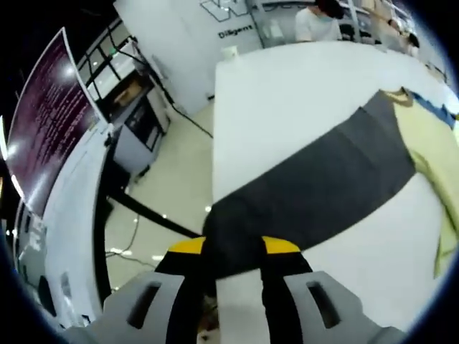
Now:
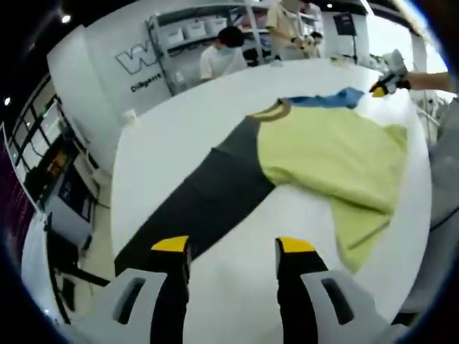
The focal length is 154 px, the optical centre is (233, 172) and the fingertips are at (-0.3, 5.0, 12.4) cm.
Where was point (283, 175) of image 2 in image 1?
[424, 164]
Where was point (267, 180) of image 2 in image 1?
[411, 163]
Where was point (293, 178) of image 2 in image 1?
[429, 171]
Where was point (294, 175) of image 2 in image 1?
[430, 169]
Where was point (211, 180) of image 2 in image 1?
[365, 140]
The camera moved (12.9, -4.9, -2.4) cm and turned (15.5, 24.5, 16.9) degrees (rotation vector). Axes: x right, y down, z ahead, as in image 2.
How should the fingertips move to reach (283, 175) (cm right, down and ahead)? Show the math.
Same point in image 1: (424, 164)
Lens distortion: too large to triangulate
Depth ≈ 21.3 cm
Right of the camera ≈ 7.3 cm
Down from the camera ≈ 0.4 cm
From the fingertips = (right, down, depth) − fingertips = (7.3, 0.4, 21.3) − (-0.3, 5.0, 12.4) = (7.6, -4.6, 8.9) cm
Between the fingers? no
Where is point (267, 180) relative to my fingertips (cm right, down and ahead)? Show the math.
Same point in image 1: (411, 163)
Lens distortion: too large to triangulate
Depth ≈ 22.5 cm
Right of the camera ≈ 5.2 cm
Down from the camera ≈ 1.3 cm
From the fingertips = (right, down, depth) − fingertips = (5.2, 1.3, 22.5) − (-0.3, 5.0, 12.4) = (5.5, -3.7, 10.1) cm
Between the fingers? no
